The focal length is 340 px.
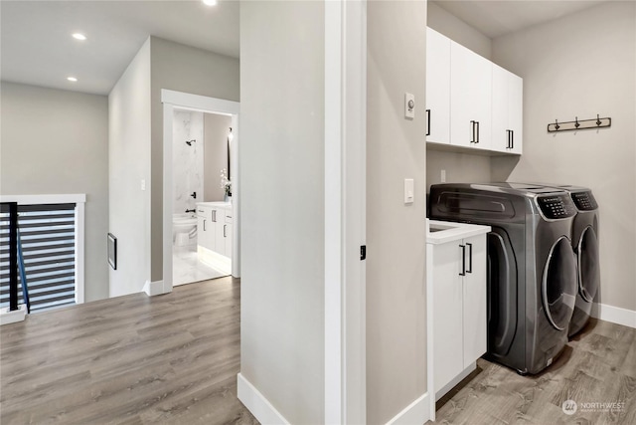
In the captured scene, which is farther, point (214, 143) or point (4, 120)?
point (214, 143)

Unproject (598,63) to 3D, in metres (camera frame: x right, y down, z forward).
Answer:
(2.34, -1.24, 2.83)

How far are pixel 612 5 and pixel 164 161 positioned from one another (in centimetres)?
416

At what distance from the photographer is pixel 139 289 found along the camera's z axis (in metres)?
3.78

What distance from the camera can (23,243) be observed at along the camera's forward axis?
524cm

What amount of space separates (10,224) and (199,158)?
3699 millimetres

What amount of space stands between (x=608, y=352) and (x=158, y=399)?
286 cm

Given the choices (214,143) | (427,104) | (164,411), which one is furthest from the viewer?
(214,143)

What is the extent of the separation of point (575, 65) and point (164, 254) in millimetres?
4207

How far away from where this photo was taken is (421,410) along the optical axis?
5.29 feet

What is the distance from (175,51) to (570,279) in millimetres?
3969

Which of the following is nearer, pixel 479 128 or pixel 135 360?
pixel 135 360

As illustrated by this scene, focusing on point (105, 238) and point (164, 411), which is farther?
point (105, 238)

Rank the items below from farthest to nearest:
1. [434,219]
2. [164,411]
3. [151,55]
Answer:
[151,55] → [434,219] → [164,411]

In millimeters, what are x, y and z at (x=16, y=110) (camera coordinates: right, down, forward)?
(-4286, -1440, 4832)

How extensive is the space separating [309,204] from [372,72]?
0.58 meters

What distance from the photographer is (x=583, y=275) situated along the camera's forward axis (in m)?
2.56

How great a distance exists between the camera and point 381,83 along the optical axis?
4.52 ft

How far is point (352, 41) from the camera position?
1178 millimetres

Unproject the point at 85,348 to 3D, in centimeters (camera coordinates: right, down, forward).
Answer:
(-162, 95, 237)

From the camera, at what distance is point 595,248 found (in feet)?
8.80

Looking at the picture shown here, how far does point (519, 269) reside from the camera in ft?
6.61

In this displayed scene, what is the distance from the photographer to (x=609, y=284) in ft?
9.38
